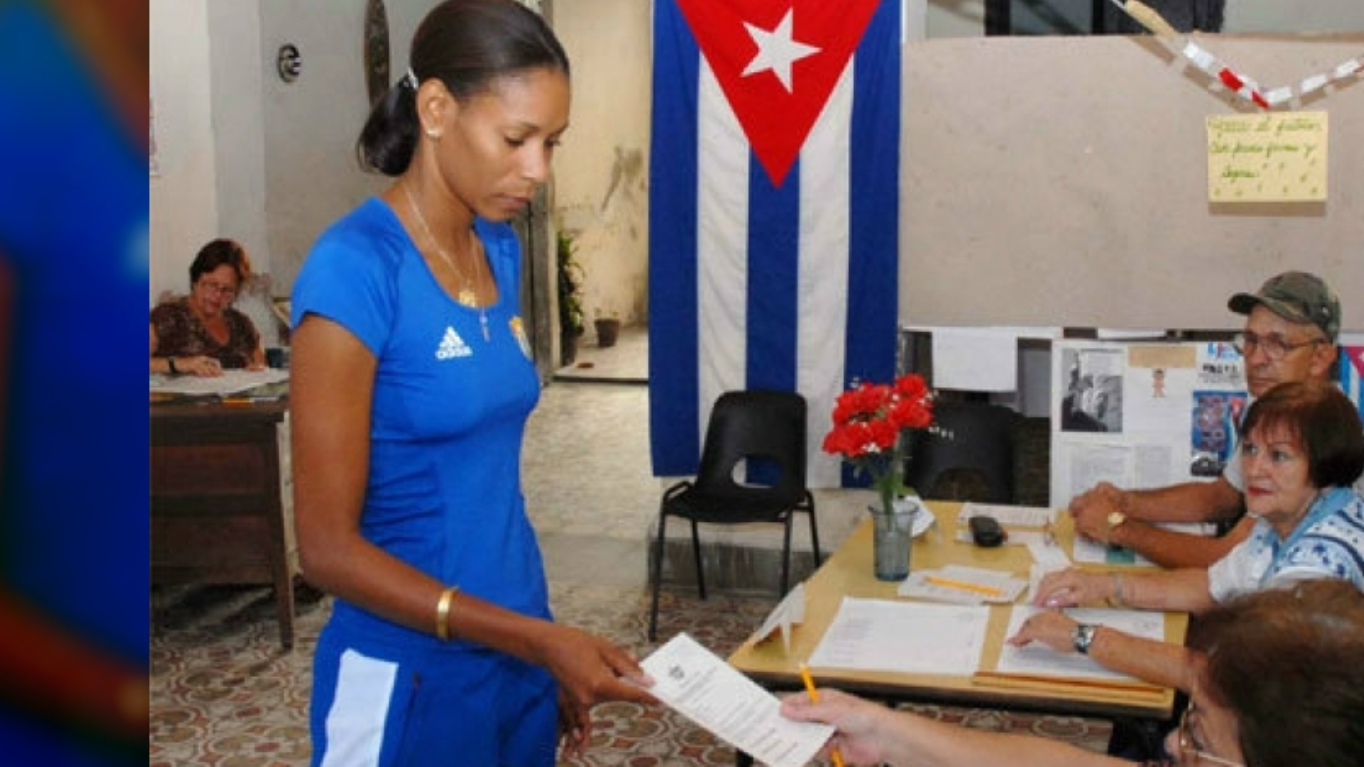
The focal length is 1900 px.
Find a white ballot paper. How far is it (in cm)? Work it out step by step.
Location: (731, 705)
Opposite edges: (649, 656), (811, 756)
Span in pixels = √((811 − 649)² + (756 − 656)²) = 190 px
Actual span ≈ 19.4 cm
Depth = focal length × actual span / span in pixels = 1900 × 19.4 / 190 = 194.0 cm
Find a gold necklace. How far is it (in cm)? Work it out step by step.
Location: (443, 253)
Opposite edges: (402, 181), (488, 339)
Span in pixels = √((488 − 402)² + (339 − 181)²) = 180 px
Actual span ≈ 17.8 cm
Depth = focal length × actual span / span in pixels = 1900 × 17.8 / 180 = 187.9 cm
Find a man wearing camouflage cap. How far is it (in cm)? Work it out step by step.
Location: (1269, 362)
Opposite edges: (1151, 559), (1340, 306)
Span in pixels = √((1340 − 1151)² + (559 − 306)²) = 316 px
Actual span ≈ 50.6 cm
Depth = focal length × actual span / span in pixels = 1900 × 50.6 / 316 = 304.2 cm
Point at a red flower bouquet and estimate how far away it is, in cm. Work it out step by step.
Location: (880, 431)
Opposite edges: (880, 506), (901, 375)
Span in pixels = √((901 − 880)² + (506 − 375)²) = 133 px
Actual span ≈ 20.3 cm
Depth = focal length × actual span / span in pixels = 1900 × 20.3 / 133 = 290.0 cm
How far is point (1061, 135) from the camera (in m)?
4.217
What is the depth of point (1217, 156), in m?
4.110
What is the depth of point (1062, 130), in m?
4.214
